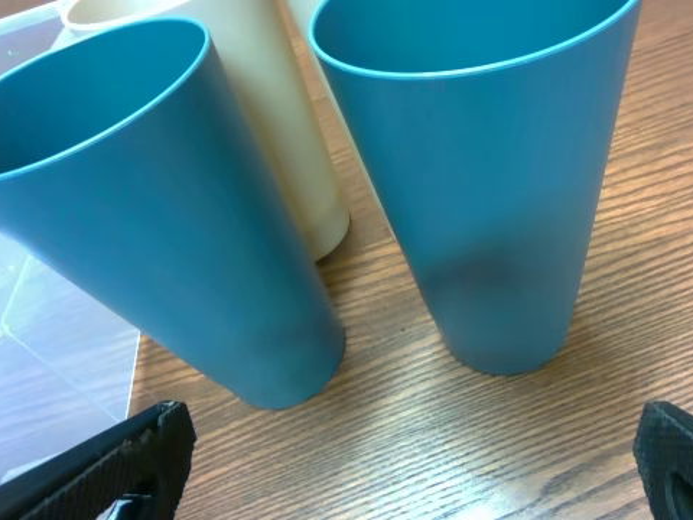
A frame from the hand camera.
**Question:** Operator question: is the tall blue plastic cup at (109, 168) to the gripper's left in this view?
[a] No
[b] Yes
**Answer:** b

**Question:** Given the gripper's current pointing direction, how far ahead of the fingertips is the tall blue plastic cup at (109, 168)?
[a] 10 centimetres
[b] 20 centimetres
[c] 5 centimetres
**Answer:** c

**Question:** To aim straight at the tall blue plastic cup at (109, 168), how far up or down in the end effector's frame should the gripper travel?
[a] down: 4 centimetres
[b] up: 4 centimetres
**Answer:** b

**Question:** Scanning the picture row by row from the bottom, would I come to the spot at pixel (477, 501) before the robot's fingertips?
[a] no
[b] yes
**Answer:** b

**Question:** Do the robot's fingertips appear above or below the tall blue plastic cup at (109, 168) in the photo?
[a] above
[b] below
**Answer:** b

